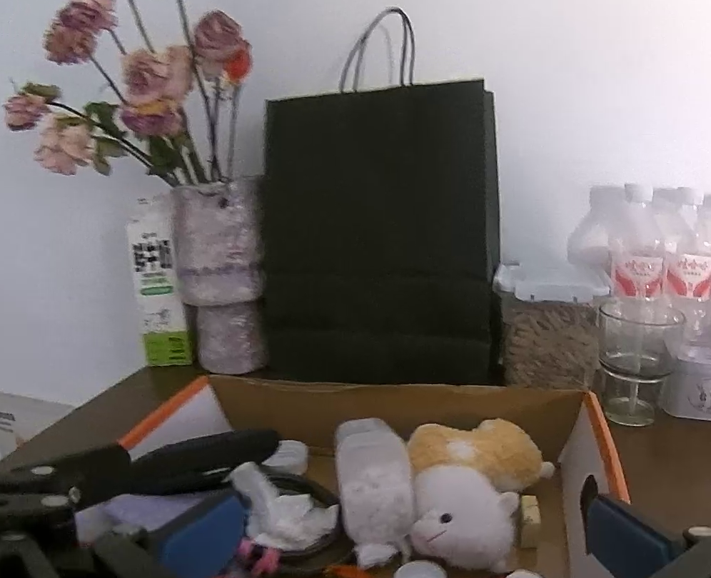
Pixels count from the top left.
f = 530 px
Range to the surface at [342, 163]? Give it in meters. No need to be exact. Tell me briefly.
Estimated at 0.56 m.

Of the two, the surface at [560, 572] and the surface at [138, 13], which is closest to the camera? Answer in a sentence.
It looks like the surface at [560, 572] is nearer.

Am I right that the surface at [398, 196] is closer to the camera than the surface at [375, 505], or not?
no

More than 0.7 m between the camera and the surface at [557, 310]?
no

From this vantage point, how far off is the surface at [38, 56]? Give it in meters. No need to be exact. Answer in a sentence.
I'd estimate 0.82 m.

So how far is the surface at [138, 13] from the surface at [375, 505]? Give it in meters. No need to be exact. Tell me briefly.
Close to 0.79 m.

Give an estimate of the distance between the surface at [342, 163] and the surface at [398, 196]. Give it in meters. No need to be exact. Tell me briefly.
About 0.07 m, straight-line.

